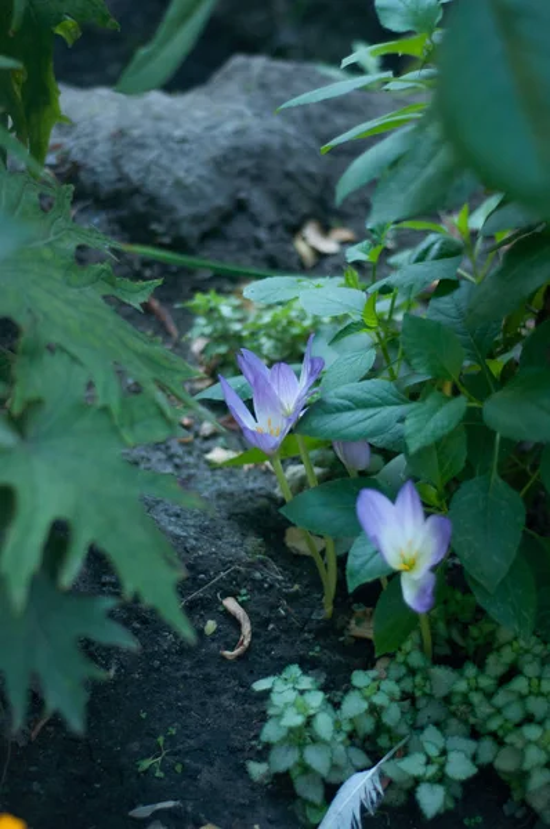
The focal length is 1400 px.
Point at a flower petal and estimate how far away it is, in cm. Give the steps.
Pixel: (380, 525)
Opposite edges: (365, 489), (398, 568)
Span in the image = √((398 − 365)² + (568 − 489)²) = 86 px
Actual span ≈ 4.7 cm
Distance = focal length × actual span ÷ span in the image = 1400 × 4.7 ÷ 86 = 76.5 cm
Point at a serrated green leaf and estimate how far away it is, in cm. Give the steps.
Pixel: (487, 528)
Opposite edges: (485, 475), (489, 590)
Span in the image = √((489 − 485)² + (590 − 475)²) = 115 px
Actual span ≈ 6.3 cm
Distance = focal length × actual span ÷ span in the image = 1400 × 6.3 ÷ 115 = 76.7 cm
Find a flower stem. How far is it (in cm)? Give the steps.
Pixel: (328, 539)
Opposite edges: (300, 435), (330, 615)
Span in the image = √((330 − 300)² + (615 − 435)²) = 182 px
Actual span ≈ 11.6 cm
Distance = focal length × actual span ÷ span in the image = 1400 × 11.6 ÷ 182 = 89.2 cm
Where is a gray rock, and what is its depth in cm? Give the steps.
Pixel: (217, 159)
Opposite edges: (65, 162), (355, 156)
Span in the image = √((355 − 65)² + (162 − 156)²) = 290 px
Actual span ≈ 26.9 cm
Distance = focal length × actual span ÷ span in the image = 1400 × 26.9 ÷ 290 = 129.9 cm
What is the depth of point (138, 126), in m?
1.314
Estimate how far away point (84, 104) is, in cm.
137.4
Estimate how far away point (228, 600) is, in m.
0.910
